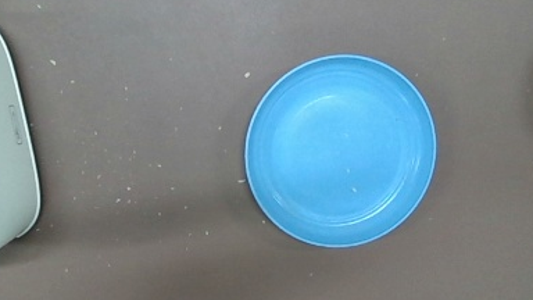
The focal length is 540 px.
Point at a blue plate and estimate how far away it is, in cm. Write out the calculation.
Location: (339, 150)
Opposite edges: (341, 54), (341, 247)
Size in pixels = 247 − 54 = 193 px
True size ≈ 20.1 cm
Distance = focal length × true size ÷ size in pixels = 540 × 20.1 ÷ 193 = 56.2 cm
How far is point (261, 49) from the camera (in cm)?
55.1
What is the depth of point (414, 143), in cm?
56.4
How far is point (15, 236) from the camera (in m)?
0.527
